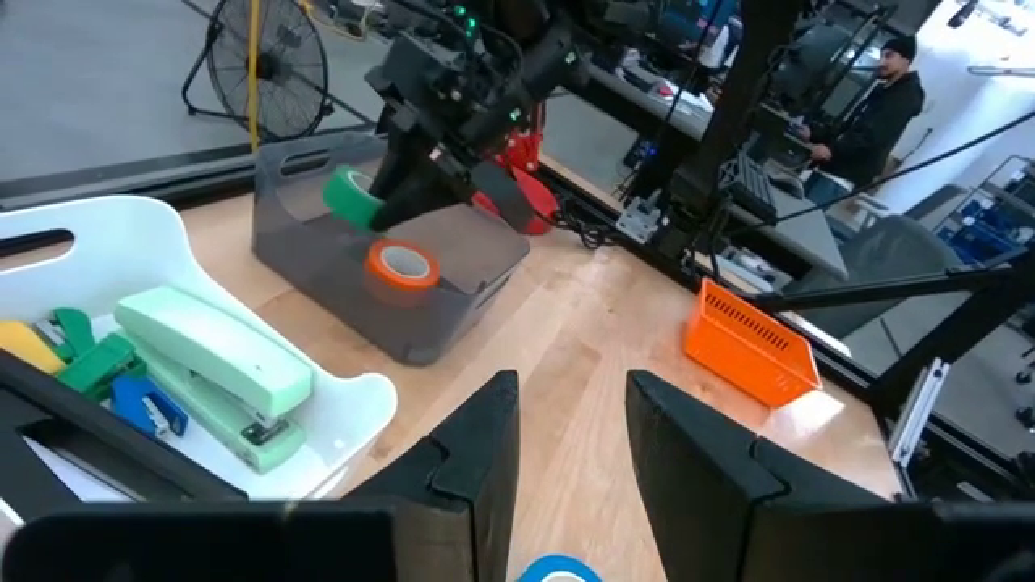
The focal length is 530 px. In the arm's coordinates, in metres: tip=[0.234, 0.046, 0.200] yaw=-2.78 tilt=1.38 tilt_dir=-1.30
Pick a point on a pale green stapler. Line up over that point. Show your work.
Pale green stapler: pixel (232, 377)
Where the gripper would land: below the picture
Offset right in the picture: about -0.096 m
Offset up in the picture: about 0.116 m
Picture right, in the arm's axes = (cos(yaw), sin(yaw)) = (cos(-2.78), sin(-2.78)) = (-0.935, -0.354)
Picture up, in the arm's axes = (-sin(yaw), cos(yaw)) = (0.354, -0.935)
Move = offset right * picture right + offset up * picture up = -0.096 * (-0.935, -0.354) + 0.116 * (0.354, -0.935) = (0.131, -0.074) m
New position = tip + move = (0.234, 0.046) + (0.131, -0.074) = (0.365, -0.028) m
Distance to move = sqrt(0.131^2 + (-0.074)^2) = 0.150 m
Lined up to begin with (within 0.02 m)? 0.150 >= 0.02, so no
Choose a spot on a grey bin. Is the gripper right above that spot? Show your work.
Grey bin: pixel (308, 243)
Where the gripper would land: below the picture
Offset right in the picture: about -0.107 m
Offset up in the picture: about 0.254 m
Picture right, in the arm's axes = (cos(yaw), sin(yaw)) = (cos(-2.78), sin(-2.78)) = (-0.935, -0.354)
Picture up, in the arm's axes = (-sin(yaw), cos(yaw)) = (0.354, -0.935)
Move = offset right * picture right + offset up * picture up = -0.107 * (-0.935, -0.354) + 0.254 * (0.354, -0.935) = (0.190, -0.200) m
New position = tip + move = (0.234, 0.046) + (0.190, -0.200) = (0.424, -0.154) m
Distance to move = sqrt(0.190^2 + (-0.200)^2) = 0.276 m
Lined up (within 0.02 m)? 0.276 >= 0.02, so no
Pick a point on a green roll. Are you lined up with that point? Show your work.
Green roll: pixel (350, 202)
Where the gripper would land: below the picture
Offset right in the picture: about -0.093 m
Offset up in the picture: about 0.289 m
Picture right, in the arm's axes = (cos(yaw), sin(yaw)) = (cos(-2.78), sin(-2.78)) = (-0.935, -0.354)
Picture up, in the arm's axes = (-sin(yaw), cos(yaw)) = (0.354, -0.935)
Move = offset right * picture right + offset up * picture up = -0.093 * (-0.935, -0.354) + 0.289 * (0.354, -0.935) = (0.189, -0.237) m
New position = tip + move = (0.234, 0.046) + (0.189, -0.237) = (0.423, -0.191) m
Distance to move = sqrt(0.189^2 + (-0.237)^2) = 0.303 m
Lined up (within 0.02 m)? 0.303 >= 0.02, so no
